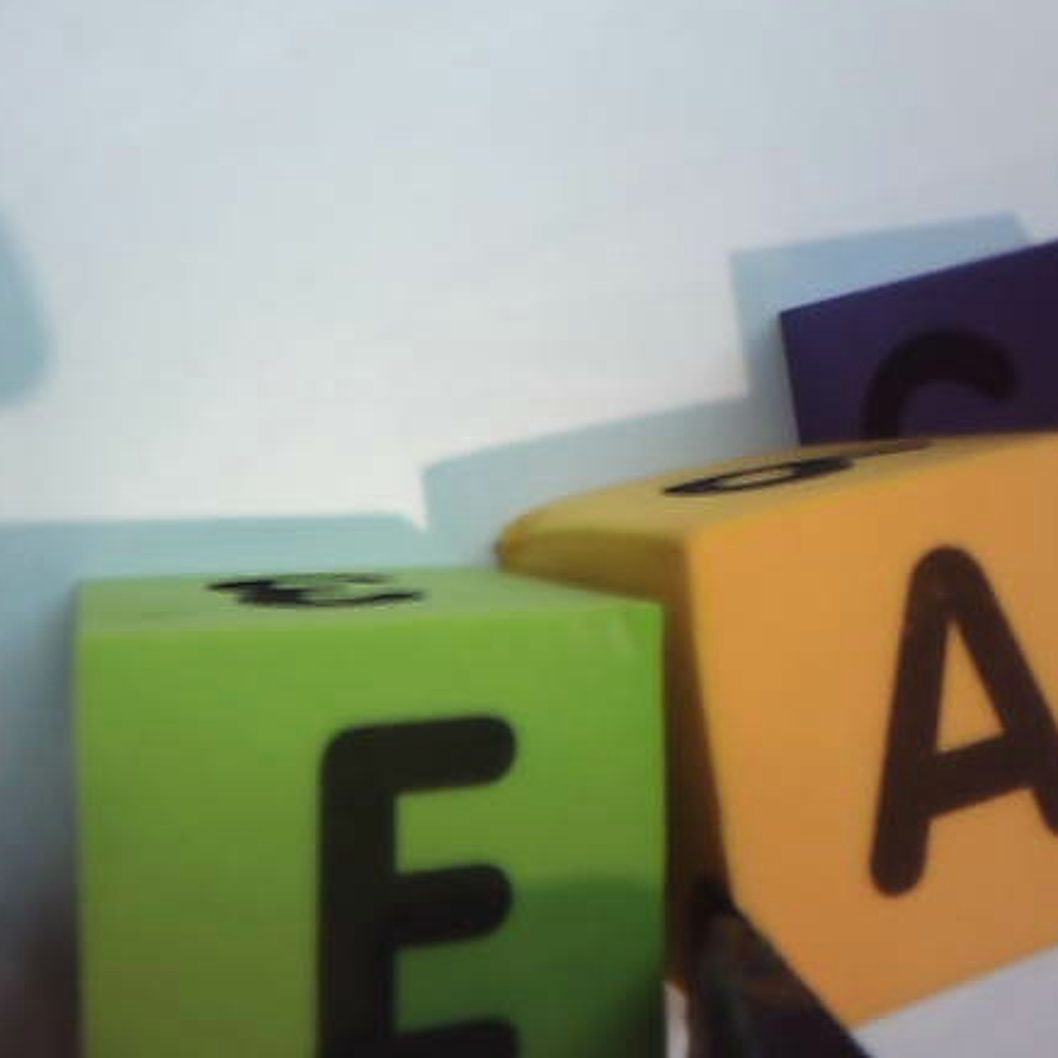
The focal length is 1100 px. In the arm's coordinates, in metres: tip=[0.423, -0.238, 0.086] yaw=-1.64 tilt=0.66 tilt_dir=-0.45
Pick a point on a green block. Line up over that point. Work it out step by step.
Green block: pixel (372, 809)
Going straight down, the gripper lands at: (325, 919)
Offset right in the image ≈ 0.001 m
Offset up in the image ≈ 0.010 m
Image right, in the arm's axes = (cos(yaw), sin(yaw)) = (cos(-1.64), sin(-1.64)) = (-0.069, -0.998)
Image up, in the arm's axes = (-sin(yaw), cos(yaw)) = (0.998, -0.069)
Move = offset right × image right + offset up × image up = 0.001 × (-0.069, -0.998) + 0.010 × (0.998, -0.069) = (0.010, -0.002) m
Target = tip + move = (0.423, -0.238) + (0.010, -0.002) = (0.433, -0.240) m
Length of the move = √(0.010² + (-0.002)²) = 0.010 m
Already lined up (within 0.02 m)? 0.010 < 0.02, so yes
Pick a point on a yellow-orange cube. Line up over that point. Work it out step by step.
Yellow-orange cube: pixel (906, 743)
Going straight down, the gripper lands at: (325, 919)
Offset right in the image ≈ 0.053 m
Offset up in the image ≈ 0.015 m
Image right, in the arm's axes = (cos(yaw), sin(yaw)) = (cos(-1.64), sin(-1.64)) = (-0.069, -0.998)
Image up, in the arm's axes = (-sin(yaw), cos(yaw)) = (0.998, -0.069)
Move = offset right × image right + offset up × image up = 0.053 × (-0.069, -0.998) + 0.015 × (0.998, -0.069) = (0.011, -0.054) m
Target = tip + move = (0.423, -0.238) + (0.011, -0.054) = (0.434, -0.292) m
Length of the move = √(0.011² + (-0.054)²) = 0.055 m
Already lined up (within 0.02 m)? 0.055 ≥ 0.02, so no
